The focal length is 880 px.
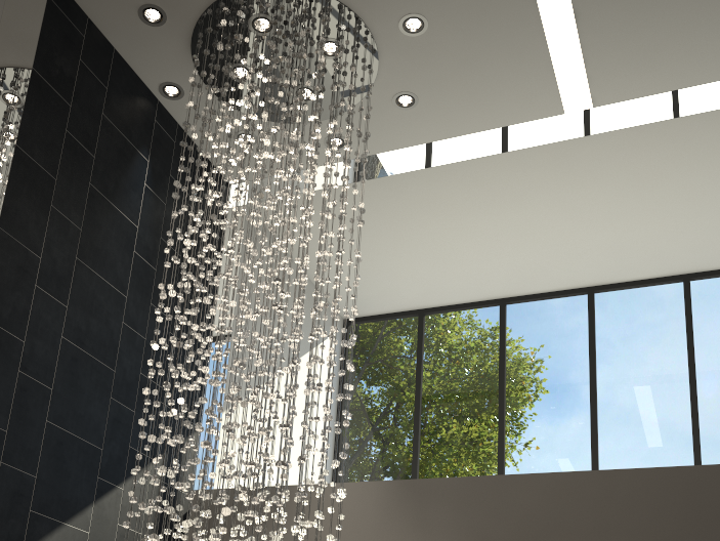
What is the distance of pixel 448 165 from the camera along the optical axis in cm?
749

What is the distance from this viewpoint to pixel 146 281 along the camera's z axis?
640 cm

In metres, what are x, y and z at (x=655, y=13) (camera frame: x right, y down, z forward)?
(1.84, -1.55, 6.09)

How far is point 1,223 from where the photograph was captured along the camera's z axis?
5104mm

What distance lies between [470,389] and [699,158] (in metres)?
3.01

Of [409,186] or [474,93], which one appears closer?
[474,93]

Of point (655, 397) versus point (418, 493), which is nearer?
point (418, 493)

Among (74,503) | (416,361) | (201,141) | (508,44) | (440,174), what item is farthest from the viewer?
(416,361)

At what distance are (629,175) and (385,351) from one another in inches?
126

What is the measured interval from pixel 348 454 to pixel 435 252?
2261mm

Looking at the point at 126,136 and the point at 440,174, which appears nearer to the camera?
the point at 126,136

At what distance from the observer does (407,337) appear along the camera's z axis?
954 centimetres

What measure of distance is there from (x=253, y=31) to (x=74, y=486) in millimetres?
3248

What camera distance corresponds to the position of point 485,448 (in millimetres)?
8592

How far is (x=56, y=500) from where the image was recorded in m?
5.07

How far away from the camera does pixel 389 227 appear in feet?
27.3

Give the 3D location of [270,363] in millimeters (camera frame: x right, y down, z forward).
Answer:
(-479, 496, 4751)

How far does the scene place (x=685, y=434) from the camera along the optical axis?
7.99 m

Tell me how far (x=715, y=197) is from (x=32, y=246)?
542 centimetres

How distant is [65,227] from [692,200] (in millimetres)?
5061

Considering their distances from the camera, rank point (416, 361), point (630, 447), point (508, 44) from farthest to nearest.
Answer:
point (416, 361)
point (630, 447)
point (508, 44)

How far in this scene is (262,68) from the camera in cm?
642

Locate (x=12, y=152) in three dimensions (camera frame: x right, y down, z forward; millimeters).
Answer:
(-2040, -684, 5315)
